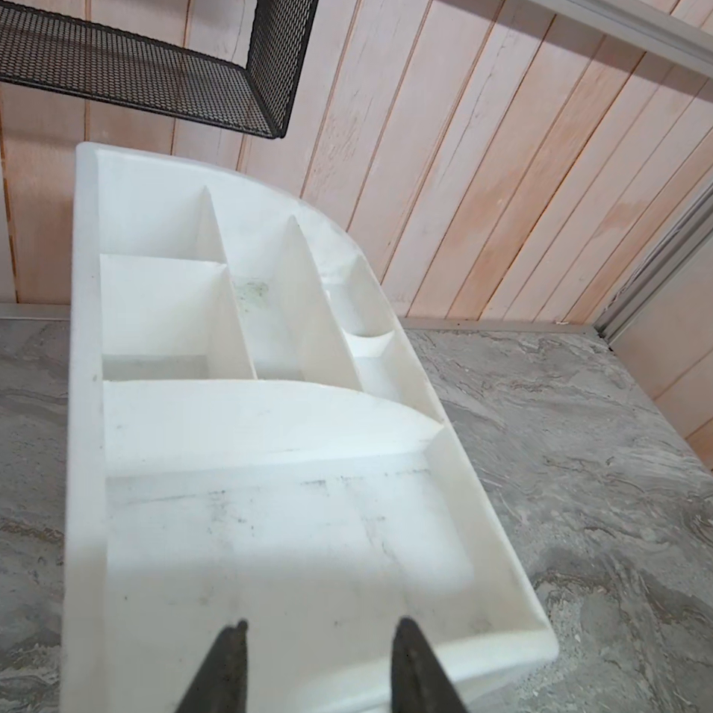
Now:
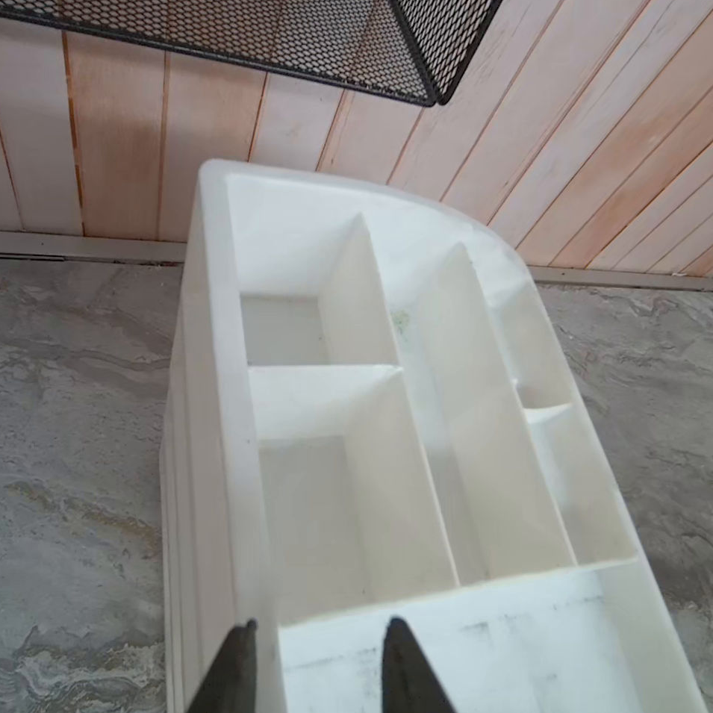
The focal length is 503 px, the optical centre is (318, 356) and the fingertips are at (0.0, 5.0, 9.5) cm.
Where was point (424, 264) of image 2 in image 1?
[269, 238]
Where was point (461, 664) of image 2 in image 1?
[300, 506]
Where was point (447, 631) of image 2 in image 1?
[289, 485]
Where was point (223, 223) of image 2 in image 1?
[91, 180]
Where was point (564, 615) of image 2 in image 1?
[394, 480]
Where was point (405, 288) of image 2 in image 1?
[260, 262]
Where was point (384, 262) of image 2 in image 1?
[231, 227]
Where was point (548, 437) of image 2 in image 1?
[382, 367]
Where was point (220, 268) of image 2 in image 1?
[83, 205]
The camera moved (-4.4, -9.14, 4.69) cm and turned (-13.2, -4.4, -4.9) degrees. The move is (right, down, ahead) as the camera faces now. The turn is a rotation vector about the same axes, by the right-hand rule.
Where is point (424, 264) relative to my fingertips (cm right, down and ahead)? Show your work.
Match in image 1: (269, 238)
Lens distortion: small
Without the rotation = (269, 238) rotated by (13.2, 4.4, 4.9) degrees = (322, 105)
Disparity in y = 105 - 264 = -159 px
Pixels from centre = 105 - 356 = -251 px
Depth = (focal length * move down - pixels from centre * move ahead) / disparity = (503 * (-9.14) - (-251) * 4.69) / (-159) = (-4597.42 - (-1177.19)) / (-159) = -3420.23 / (-159) = 21.5 cm
Right of the camera ~ 4.5 cm
Down from the camera ~ -3.7 cm
Offset = (right, down, depth) - fingertips = (4.5, -3.7, 21.5) - (0.0, 5.0, 9.5) = (4.5, -8.7, 12.0) cm
If I closed now, would that point be between the fingertips? no
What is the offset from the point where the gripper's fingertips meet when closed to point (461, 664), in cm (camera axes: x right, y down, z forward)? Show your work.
Match in image 1: (300, 506)
Lens distortion: small
Without the rotation = (300, 506) rotated by (13.2, 4.4, 4.9) degrees = (331, 386)
Disparity in y = 386 - 664 = -278 px
Pixels from centre = 386 - 356 = 30 px
Depth = (focal length * move down - pixels from centre * move ahead) / disparity = (503 * (-9.14) - 30 * 4.69) / (-278) = (-4597.42 - 140.7) / (-278) = -4738.12 / (-278) = 17.0 cm
Right of the camera ~ 4.9 cm
Down from the camera ~ 9.7 cm
Offset = (right, down, depth) - fingertips = (4.9, 9.7, 17.0) - (0.0, 5.0, 9.5) = (4.9, 4.7, 7.5) cm
If I closed now, would that point be between the fingertips? no
